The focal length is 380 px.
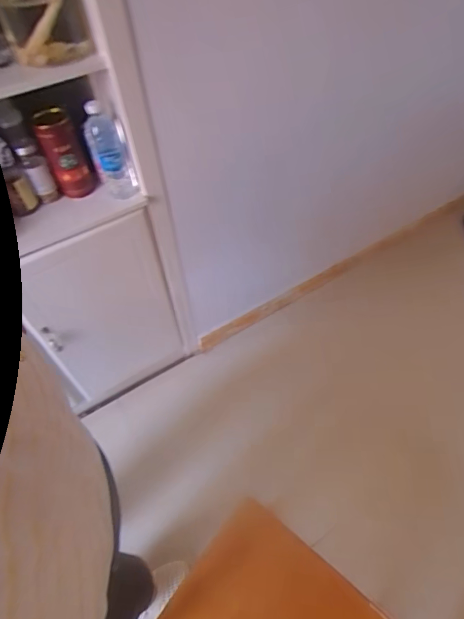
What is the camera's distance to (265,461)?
134.4 cm

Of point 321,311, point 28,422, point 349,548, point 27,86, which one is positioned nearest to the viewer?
point 28,422

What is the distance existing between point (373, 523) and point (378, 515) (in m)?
0.029

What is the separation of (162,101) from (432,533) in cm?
136.7

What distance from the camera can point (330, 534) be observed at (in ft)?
3.753

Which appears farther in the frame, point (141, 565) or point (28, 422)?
point (141, 565)

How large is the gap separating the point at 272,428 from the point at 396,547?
51.8cm

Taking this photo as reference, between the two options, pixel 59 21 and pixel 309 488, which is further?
pixel 309 488

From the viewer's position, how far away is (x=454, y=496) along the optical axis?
114.2 centimetres

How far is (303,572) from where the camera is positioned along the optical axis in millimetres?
725

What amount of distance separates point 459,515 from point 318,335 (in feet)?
2.403

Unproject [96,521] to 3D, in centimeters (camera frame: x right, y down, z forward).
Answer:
(-12.1, 19.0, 34.0)

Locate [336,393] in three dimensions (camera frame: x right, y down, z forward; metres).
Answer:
(0.386, 0.313, 1.414)

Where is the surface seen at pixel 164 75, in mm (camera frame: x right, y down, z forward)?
(-151, -521, 850)

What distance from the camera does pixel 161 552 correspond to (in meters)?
1.132

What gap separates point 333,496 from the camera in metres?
1.229

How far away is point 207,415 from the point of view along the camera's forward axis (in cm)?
148.0

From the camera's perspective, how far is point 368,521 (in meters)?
1.148

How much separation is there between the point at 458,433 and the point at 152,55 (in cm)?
137.2

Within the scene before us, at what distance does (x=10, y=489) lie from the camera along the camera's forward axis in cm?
26.4

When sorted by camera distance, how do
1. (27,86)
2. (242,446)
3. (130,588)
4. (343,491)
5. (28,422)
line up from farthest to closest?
(242,446) > (343,491) > (130,588) > (27,86) > (28,422)

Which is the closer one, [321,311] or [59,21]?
[59,21]

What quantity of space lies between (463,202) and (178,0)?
1.718 meters
